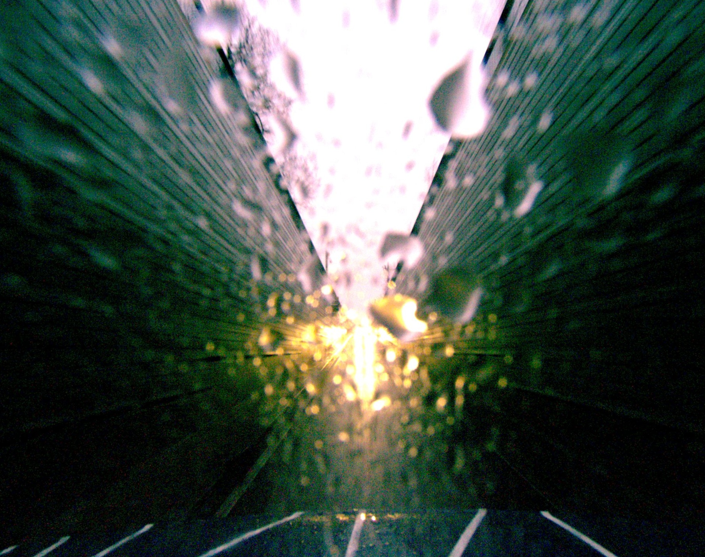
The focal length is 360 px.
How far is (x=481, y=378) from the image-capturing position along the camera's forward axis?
22.4 ft

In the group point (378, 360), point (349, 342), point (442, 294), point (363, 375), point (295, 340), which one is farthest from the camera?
point (349, 342)

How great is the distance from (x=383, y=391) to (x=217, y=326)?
14.2 ft

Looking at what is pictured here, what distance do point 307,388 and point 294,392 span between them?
637 mm

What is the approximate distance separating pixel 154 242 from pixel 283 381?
709cm

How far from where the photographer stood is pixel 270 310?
975 cm

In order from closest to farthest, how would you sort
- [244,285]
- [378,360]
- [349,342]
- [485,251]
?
1. [485,251]
2. [244,285]
3. [378,360]
4. [349,342]

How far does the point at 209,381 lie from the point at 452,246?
21.4 feet

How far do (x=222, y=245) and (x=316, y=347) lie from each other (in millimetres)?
12911

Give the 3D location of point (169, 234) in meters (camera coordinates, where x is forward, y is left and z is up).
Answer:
(4.85, 2.37, 0.56)

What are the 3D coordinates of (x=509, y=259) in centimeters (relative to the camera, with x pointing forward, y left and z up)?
(567, -248, 30)

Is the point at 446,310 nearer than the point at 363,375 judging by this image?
Yes

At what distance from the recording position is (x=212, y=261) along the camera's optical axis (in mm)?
6255

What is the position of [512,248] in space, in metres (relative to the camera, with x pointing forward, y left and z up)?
(5.48, -2.45, 0.45)

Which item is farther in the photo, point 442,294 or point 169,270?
point 442,294

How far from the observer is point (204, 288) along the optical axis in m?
5.83

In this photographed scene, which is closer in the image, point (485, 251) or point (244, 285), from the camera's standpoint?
point (485, 251)

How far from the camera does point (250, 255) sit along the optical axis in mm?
8366

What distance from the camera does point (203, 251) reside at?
5.85 meters

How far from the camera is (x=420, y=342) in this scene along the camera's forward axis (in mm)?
14287

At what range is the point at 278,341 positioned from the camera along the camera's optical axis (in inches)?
418

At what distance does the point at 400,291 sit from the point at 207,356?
1671 centimetres

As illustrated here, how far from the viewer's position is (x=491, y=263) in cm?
642
